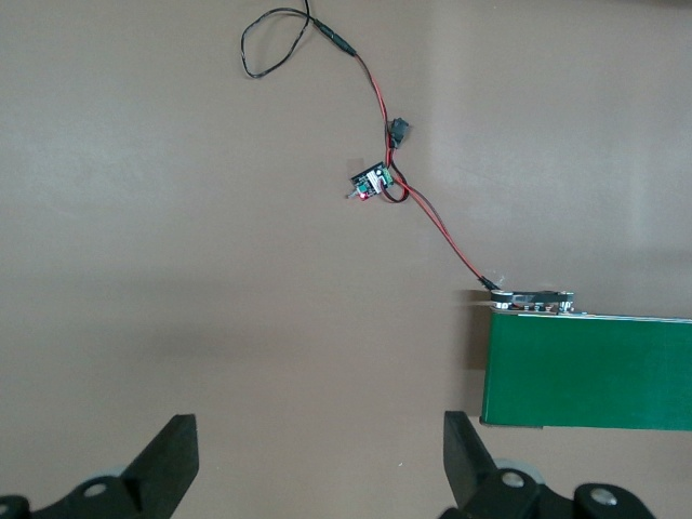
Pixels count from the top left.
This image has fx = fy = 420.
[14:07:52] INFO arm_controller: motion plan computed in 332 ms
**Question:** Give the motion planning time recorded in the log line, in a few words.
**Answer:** 332 ms

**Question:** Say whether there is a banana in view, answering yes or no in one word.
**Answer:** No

**Question:** What is the direct line distance between the point at pixel <589, 373> and pixel <595, 256> (cm)? Round it. Number only.
**Answer:** 17

**Question:** Please tell me the depth of the point at pixel <589, 373> as seen from the camera. In cm, please. Round it. Number only.
**Answer:** 54

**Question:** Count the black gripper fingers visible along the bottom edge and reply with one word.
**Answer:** Two

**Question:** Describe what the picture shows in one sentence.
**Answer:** A green box-shaped object with red and black wires and a small circuit board attached lies on a plain beige-grey surface, with two black gripper fingers at the bottom edge.

**Question:** Please estimate how far pixel <380, 412> lies from pixel <507, 479>. In cm, please. Round it. Number only.
**Answer:** 54

**Question:** I'd like the distance from the camera to pixel <109, 200>. In cm, please. Round it. Number only.
**Answer:** 57

